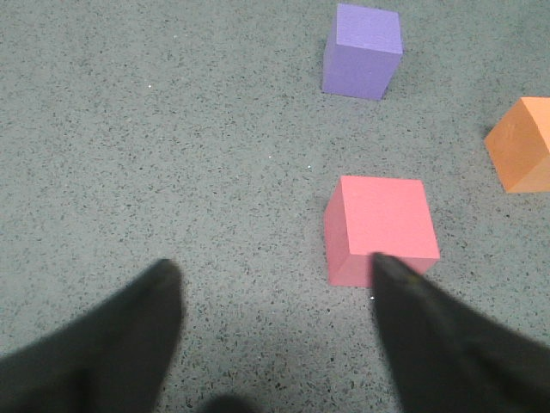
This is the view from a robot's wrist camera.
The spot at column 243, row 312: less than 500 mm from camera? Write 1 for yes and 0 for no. 1
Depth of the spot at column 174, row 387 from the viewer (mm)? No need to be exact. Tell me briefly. Roughly 268 mm.
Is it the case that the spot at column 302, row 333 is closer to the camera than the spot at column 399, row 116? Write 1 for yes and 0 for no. 1
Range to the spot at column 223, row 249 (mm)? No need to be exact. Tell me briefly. Maybe 322 mm.
